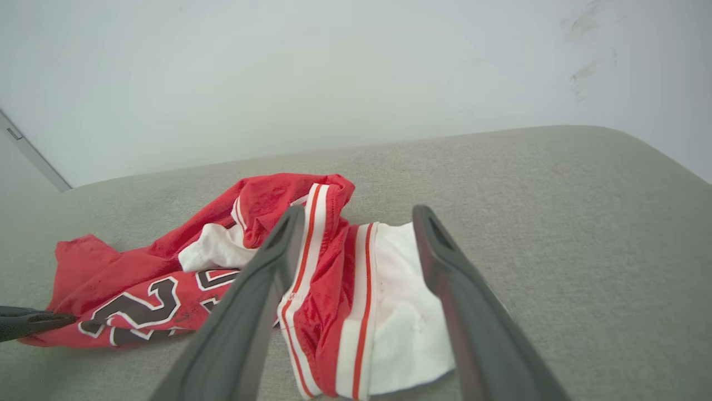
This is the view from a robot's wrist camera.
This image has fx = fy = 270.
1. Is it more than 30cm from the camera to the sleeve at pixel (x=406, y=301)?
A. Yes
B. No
B.
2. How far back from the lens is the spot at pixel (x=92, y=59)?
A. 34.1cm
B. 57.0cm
B.
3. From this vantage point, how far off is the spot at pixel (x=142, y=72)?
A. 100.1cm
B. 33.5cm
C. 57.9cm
C.
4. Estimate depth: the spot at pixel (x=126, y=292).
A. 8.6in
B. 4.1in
A.
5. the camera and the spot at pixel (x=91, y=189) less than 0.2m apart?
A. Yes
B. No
B.
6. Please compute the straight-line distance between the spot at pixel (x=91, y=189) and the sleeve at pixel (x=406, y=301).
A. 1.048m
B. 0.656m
B.
